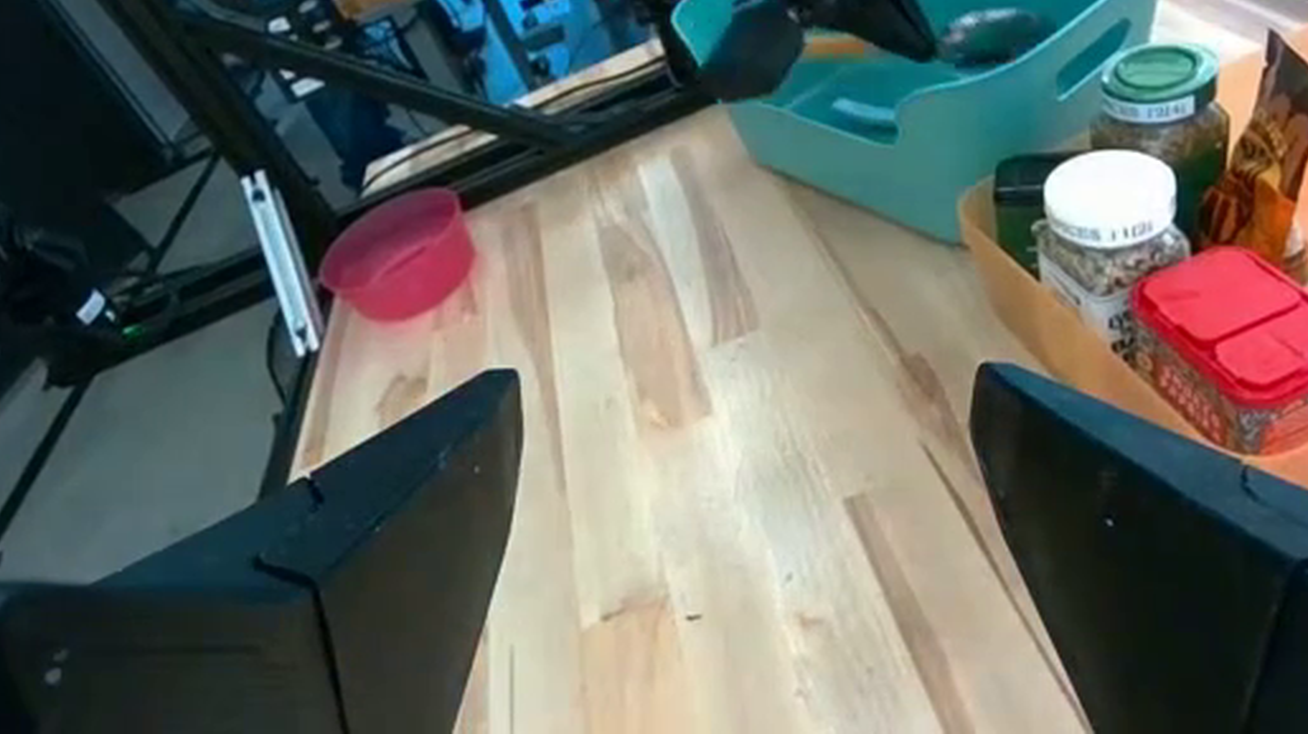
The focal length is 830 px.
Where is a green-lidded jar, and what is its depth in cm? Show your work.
Pixel: (1161, 120)
Endpoints: (1097, 119), (1228, 147)
Apparent size = sqrt((1228 - 1097)^2 + (147 - 119)^2) = 134 px
True size ≈ 5.5 cm
Distance from the camera = focal length * true size / apparent size = 830 * 5.5 / 134 = 34.1 cm
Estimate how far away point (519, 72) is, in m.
2.506
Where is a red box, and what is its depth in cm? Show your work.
Pixel: (1253, 354)
Endpoints: (1194, 424), (1293, 283)
Apparent size = sqrt((1293 - 1194)^2 + (424 - 283)^2) = 172 px
True size ≈ 5.8 cm
Distance from the camera = focal length * true size / apparent size = 830 * 5.8 / 172 = 28.0 cm
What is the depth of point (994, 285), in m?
0.401
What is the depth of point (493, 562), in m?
0.096
